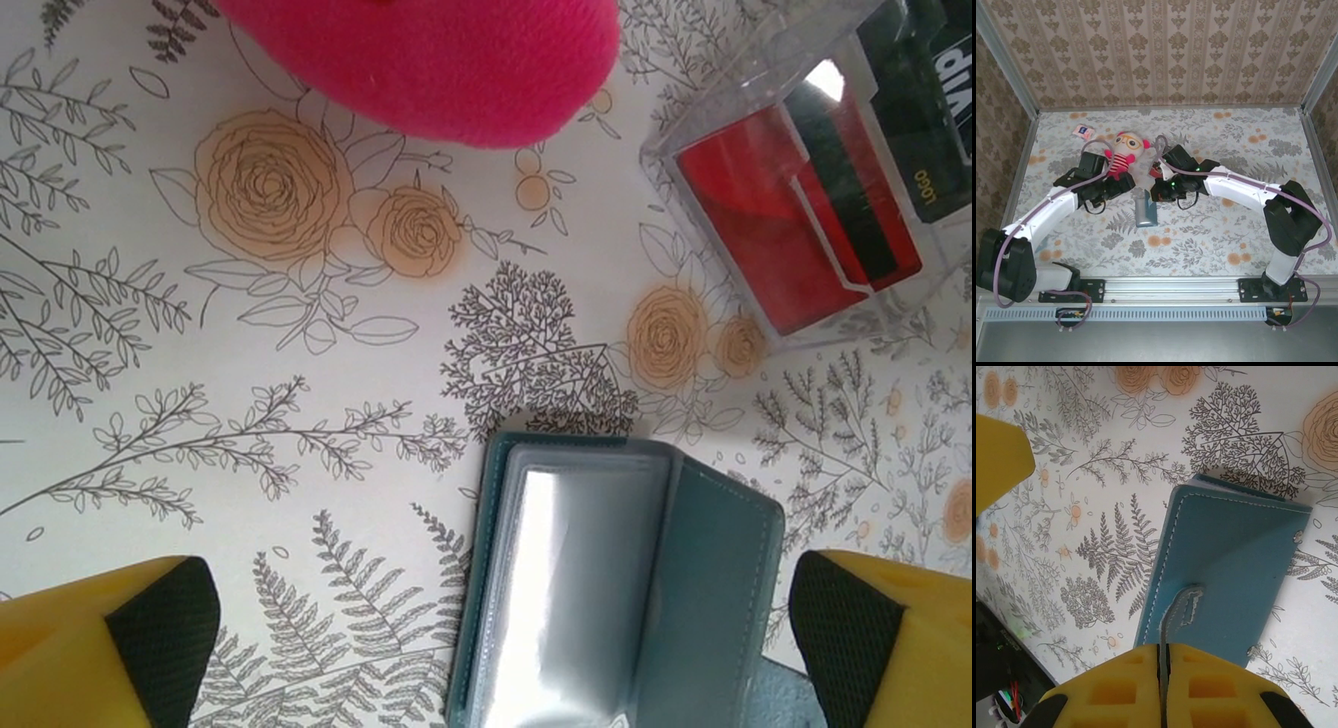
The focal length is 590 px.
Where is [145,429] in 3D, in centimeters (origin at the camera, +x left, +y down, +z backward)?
(8.8, 1.7, -15.0)

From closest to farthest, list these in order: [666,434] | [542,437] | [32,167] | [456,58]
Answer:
[456,58]
[32,167]
[542,437]
[666,434]

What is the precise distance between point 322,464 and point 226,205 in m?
0.07

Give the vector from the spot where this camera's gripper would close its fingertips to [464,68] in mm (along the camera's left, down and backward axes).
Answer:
(6, -88, -13)

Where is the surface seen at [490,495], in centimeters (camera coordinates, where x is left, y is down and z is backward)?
(0.0, 4.3, -19.4)

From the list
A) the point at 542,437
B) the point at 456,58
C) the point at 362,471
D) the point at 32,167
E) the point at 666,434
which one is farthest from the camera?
the point at 666,434

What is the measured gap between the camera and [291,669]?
17.4 centimetres

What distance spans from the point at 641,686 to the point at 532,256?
16.6cm

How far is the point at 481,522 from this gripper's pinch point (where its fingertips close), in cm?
10.3

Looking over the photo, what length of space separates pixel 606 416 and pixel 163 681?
6.44 inches

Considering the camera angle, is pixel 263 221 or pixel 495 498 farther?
pixel 495 498

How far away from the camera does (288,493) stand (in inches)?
6.59

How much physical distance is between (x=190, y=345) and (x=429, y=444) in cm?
7.4

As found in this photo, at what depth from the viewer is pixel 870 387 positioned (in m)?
0.29

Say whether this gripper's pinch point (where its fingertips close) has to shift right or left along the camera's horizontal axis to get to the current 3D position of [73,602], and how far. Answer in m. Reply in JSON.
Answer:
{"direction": "left", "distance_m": 0.055}

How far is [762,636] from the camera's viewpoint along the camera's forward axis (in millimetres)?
175

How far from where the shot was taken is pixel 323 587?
0.17 m

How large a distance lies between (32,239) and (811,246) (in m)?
0.24

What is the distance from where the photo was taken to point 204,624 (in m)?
0.09

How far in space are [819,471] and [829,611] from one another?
22.5 cm

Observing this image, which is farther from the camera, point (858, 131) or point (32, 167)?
point (858, 131)

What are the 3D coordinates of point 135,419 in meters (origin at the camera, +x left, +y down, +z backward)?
(0.090, 0.014, -0.148)

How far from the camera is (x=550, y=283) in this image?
200 mm

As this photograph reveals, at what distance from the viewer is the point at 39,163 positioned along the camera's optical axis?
13.4 centimetres

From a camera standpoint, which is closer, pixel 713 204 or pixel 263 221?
pixel 263 221

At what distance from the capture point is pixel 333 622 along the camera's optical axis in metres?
0.18

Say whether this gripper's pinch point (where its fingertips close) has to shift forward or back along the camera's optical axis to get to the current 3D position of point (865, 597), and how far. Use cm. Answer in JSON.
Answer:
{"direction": "back", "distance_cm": 1.9}
